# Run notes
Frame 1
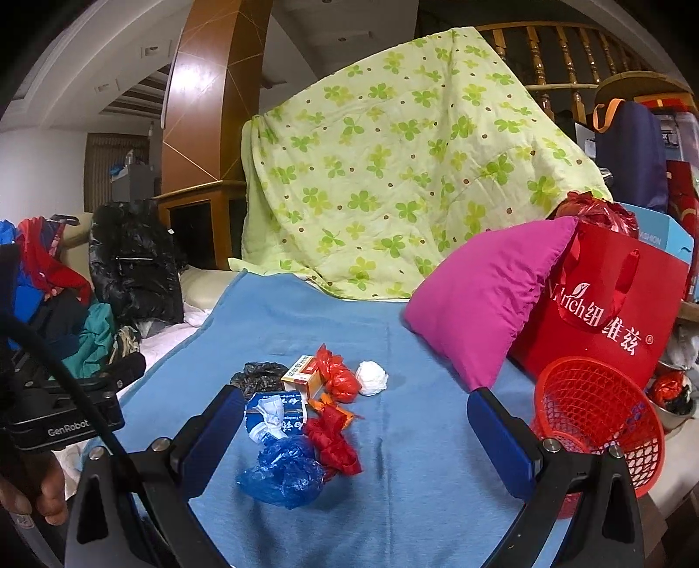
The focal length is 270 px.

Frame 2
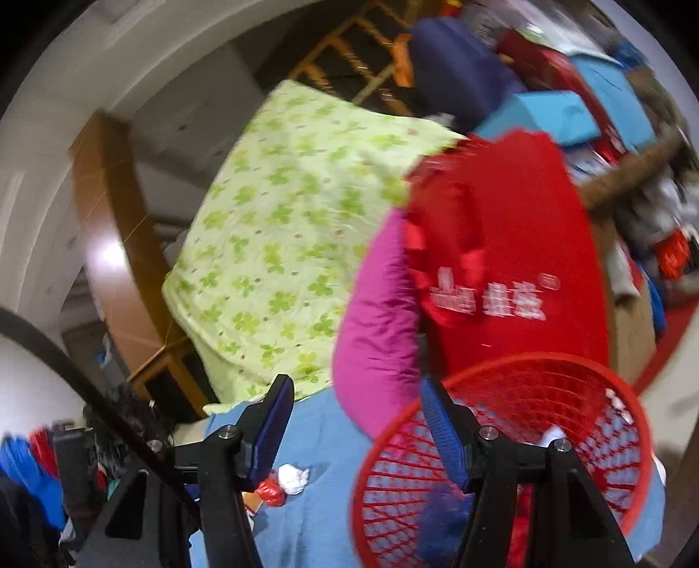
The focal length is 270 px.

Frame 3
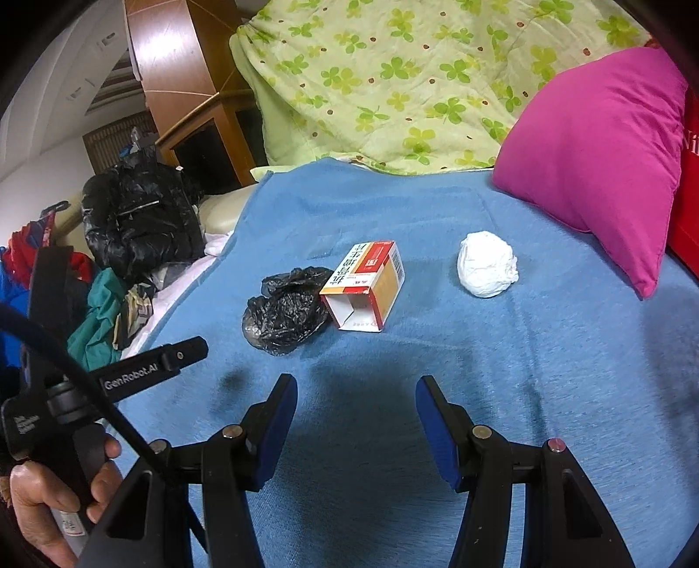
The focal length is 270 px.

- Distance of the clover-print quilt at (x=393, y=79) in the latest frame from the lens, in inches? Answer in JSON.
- {"estimate_in": 24.5}
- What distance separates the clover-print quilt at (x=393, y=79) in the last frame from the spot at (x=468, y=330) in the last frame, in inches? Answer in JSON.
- {"estimate_in": 34.0}
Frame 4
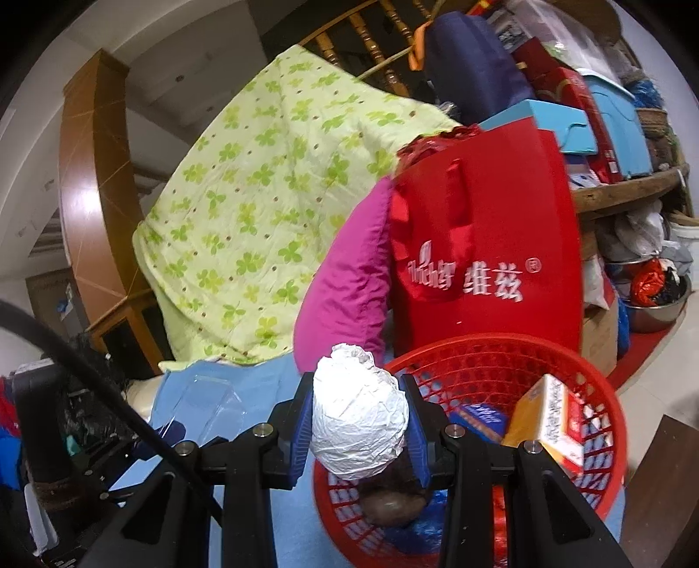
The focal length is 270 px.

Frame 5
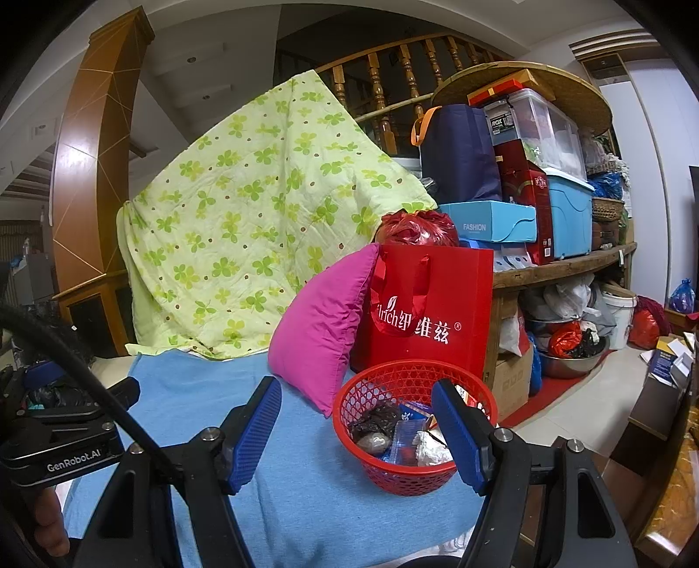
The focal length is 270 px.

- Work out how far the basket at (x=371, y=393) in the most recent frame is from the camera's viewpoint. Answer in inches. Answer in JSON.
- {"estimate_in": 18.1}
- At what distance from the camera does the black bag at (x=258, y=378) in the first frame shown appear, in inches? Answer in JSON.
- {"estimate_in": 17.2}
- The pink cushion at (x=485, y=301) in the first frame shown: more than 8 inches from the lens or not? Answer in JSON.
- {"estimate": true}
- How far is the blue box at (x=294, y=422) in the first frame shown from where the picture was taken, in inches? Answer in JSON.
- {"estimate_in": 14.4}
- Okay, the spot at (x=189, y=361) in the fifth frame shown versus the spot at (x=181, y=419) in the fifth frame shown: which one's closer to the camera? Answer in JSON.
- {"estimate": "spot at (x=181, y=419) in the fifth frame shown"}
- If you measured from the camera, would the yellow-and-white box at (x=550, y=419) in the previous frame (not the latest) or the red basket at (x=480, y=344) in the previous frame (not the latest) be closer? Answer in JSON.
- {"estimate": "yellow-and-white box"}
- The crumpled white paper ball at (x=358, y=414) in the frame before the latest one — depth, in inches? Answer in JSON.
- {"estimate_in": 3.6}
